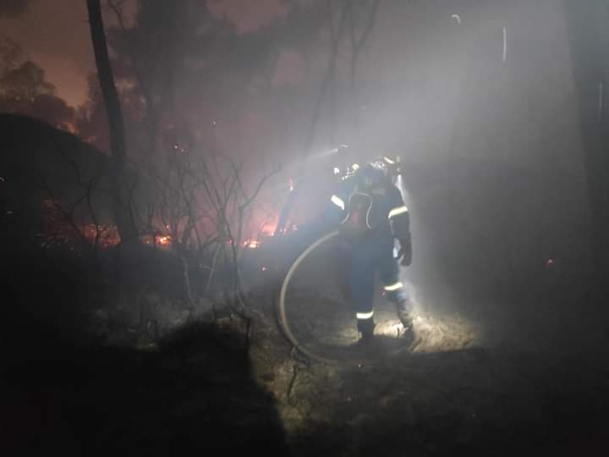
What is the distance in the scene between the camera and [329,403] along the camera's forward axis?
2996 millimetres

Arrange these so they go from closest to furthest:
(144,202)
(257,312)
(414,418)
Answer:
(414,418) → (257,312) → (144,202)

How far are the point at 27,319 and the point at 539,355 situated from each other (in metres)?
5.48

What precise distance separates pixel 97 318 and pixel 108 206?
322 inches

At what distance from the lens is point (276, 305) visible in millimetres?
4406

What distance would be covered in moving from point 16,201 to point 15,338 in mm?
6504

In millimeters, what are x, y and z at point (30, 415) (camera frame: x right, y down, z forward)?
(-2032, 1381, 2562)

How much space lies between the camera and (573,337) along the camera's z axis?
3805 millimetres

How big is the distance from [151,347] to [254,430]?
1.87 m

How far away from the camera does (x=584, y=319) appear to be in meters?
4.16

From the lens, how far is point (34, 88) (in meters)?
18.4

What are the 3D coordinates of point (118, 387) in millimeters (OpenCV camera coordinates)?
(-1569, 1340, 2926)

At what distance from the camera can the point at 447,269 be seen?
7371 mm

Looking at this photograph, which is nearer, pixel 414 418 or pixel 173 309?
pixel 414 418

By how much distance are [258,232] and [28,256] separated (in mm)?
4729

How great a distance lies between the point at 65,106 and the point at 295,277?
22.9 metres

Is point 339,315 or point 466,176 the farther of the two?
point 466,176

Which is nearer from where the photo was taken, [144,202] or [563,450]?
[563,450]

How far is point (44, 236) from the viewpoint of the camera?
7.39m

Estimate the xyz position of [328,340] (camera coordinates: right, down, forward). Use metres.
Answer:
(0.33, 1.55, 4.79)

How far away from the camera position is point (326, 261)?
23.9ft

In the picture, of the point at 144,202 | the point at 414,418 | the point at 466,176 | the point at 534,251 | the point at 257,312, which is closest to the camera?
the point at 414,418

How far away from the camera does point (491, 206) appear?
8.71m
